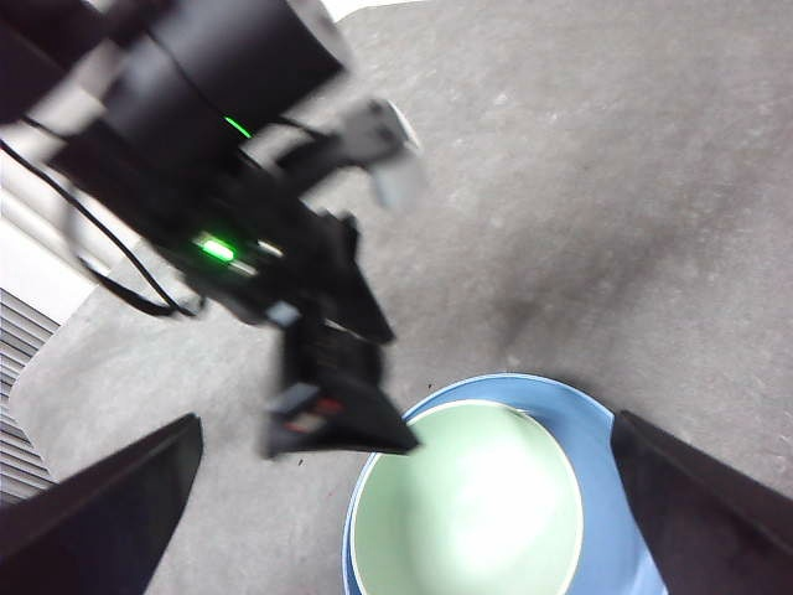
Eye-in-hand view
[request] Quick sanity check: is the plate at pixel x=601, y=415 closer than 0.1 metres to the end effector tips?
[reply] No.
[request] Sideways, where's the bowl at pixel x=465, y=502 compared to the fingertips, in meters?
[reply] Right 0.038 metres.
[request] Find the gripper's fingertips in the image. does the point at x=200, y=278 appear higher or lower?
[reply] Higher.
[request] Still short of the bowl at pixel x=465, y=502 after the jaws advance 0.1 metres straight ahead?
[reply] Yes.
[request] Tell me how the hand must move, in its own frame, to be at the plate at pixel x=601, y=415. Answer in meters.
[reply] Right 0.119 metres, down 0.121 metres, forward 0.189 metres.
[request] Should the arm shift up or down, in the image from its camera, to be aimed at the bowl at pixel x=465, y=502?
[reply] Down.
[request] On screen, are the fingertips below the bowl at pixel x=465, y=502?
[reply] No.
